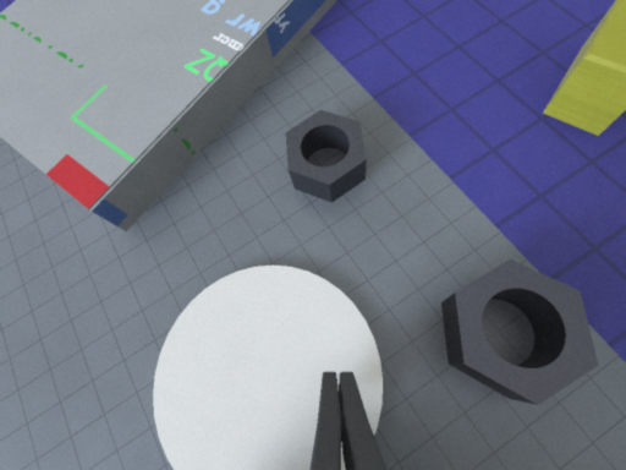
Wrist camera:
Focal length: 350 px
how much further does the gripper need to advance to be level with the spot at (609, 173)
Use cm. Something like 5.5 centimetres.
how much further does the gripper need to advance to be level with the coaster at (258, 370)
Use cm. Something like 1.6 centimetres.
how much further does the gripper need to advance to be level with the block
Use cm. Something like 5.5 centimetres.
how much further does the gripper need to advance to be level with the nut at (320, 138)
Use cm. Something like 7.4 centimetres.
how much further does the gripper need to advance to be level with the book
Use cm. Something like 8.5 centimetres.
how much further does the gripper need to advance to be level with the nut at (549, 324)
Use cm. Something like 1.0 centimetres.
